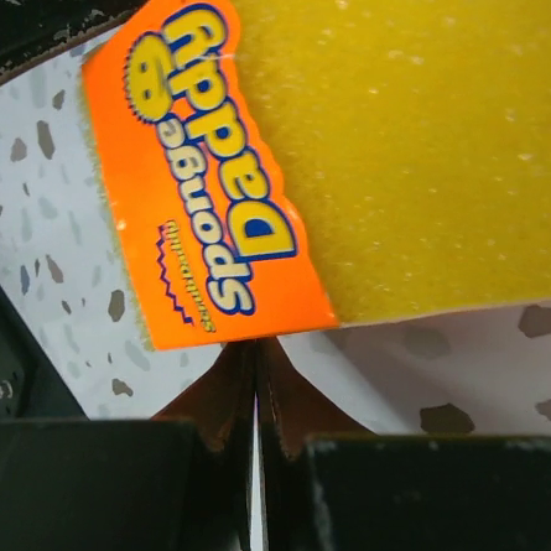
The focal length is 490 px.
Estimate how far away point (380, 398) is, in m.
0.156
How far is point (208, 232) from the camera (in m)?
0.092
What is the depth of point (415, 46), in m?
0.062
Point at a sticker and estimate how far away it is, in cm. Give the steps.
Location: (209, 229)
Opposite edges: (139, 11), (246, 337)
Apparent span = √((246 - 139)² + (337 - 11)²) = 343 px
Real span ≈ 6.5 cm
Distance = focal length · real span / apparent span = 490 · 6.5 / 343 = 9.3 cm
